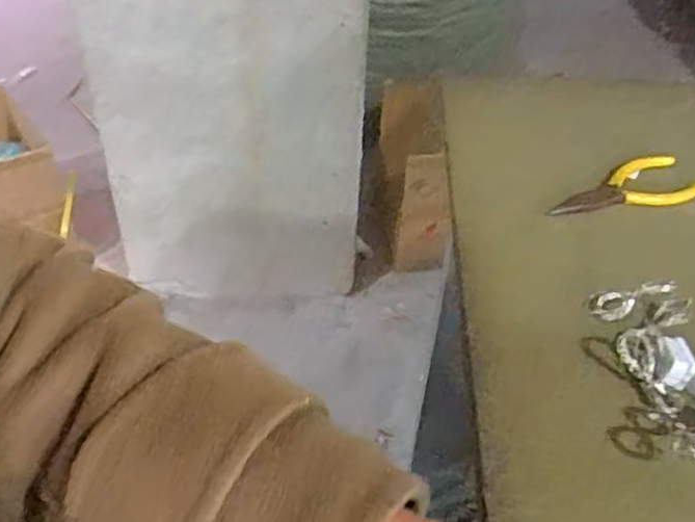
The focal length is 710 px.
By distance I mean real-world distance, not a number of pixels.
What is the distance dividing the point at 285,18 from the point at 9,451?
2.840 feet

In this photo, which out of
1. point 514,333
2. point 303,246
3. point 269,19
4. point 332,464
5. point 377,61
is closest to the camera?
point 332,464

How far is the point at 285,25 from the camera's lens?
1027 mm

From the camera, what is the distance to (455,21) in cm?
149.3

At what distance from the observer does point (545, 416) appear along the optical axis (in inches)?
15.52

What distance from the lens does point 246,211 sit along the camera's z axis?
1.29m

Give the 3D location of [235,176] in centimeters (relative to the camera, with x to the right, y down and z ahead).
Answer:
(-19.6, -14.8, 124.1)

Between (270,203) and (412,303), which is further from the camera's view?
(412,303)

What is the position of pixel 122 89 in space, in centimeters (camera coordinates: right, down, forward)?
(-36.6, -27.8, 114.6)

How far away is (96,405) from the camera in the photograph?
0.25m

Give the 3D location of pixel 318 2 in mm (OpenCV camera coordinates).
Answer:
(-41, -358, 988)

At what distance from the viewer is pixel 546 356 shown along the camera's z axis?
42.4 cm

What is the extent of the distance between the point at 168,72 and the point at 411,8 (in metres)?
0.58

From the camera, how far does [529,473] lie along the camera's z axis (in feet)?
1.20

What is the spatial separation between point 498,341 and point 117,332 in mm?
241

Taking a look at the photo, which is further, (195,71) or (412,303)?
(412,303)

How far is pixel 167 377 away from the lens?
0.26m

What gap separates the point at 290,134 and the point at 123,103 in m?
0.28

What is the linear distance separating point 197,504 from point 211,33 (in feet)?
2.88

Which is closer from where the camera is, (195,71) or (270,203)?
(195,71)

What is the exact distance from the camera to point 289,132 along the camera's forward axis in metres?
1.16

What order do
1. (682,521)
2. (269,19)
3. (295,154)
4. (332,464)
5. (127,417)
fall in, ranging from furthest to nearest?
(295,154) → (269,19) → (682,521) → (127,417) → (332,464)

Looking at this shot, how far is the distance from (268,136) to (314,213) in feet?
0.56
